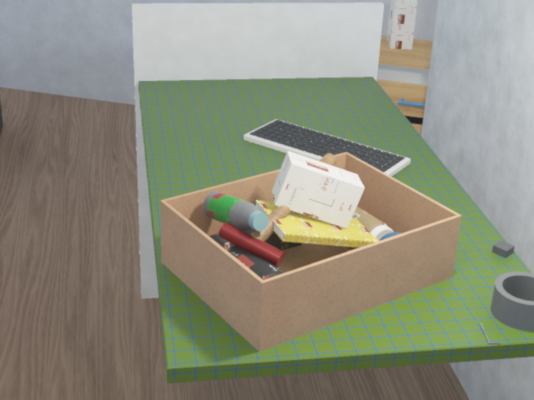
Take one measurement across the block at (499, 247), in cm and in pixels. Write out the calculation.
True span: about 3.6 cm
Edges: (493, 245), (512, 253)
Span in the image = sqrt((512 - 493)^2 + (253 - 245)^2) = 21 px
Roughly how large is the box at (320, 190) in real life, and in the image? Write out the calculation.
True span: about 14.1 cm
Edges: (277, 176), (357, 203)
Span in the image = sqrt((357 - 277)^2 + (203 - 176)^2) = 84 px
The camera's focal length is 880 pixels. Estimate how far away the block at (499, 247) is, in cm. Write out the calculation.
Depth = focal length * true span / span in the image = 880 * 3.6 / 21 = 150.9 cm
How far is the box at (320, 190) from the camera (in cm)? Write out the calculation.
Depth = focal length * true span / span in the image = 880 * 14.1 / 84 = 147.7 cm
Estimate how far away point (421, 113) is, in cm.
268.3
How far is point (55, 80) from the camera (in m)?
4.147
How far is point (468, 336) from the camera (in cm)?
135.8
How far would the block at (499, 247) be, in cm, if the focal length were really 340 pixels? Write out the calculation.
Depth = focal length * true span / span in the image = 340 * 3.6 / 21 = 58.3 cm
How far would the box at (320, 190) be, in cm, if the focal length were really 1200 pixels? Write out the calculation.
Depth = focal length * true span / span in the image = 1200 * 14.1 / 84 = 201.4 cm
